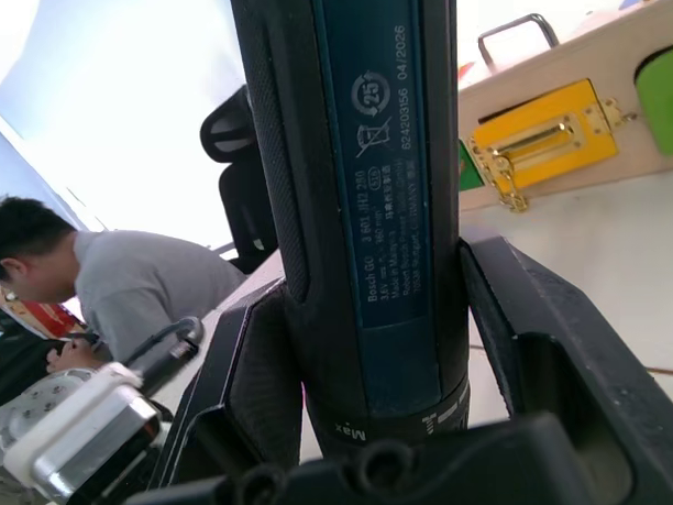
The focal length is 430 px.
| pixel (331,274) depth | 0.068 meters |
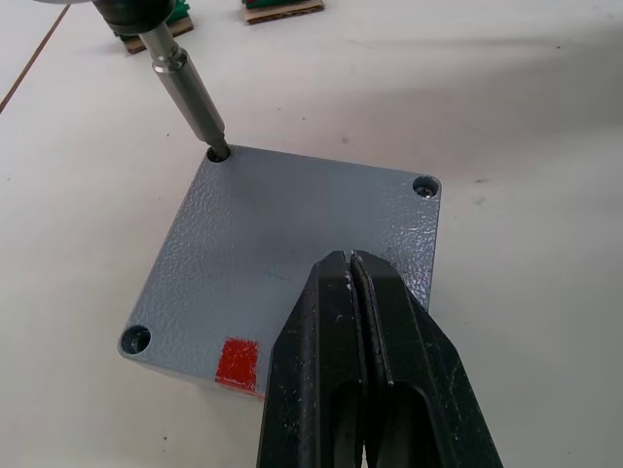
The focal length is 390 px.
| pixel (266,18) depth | 0.239 meters |
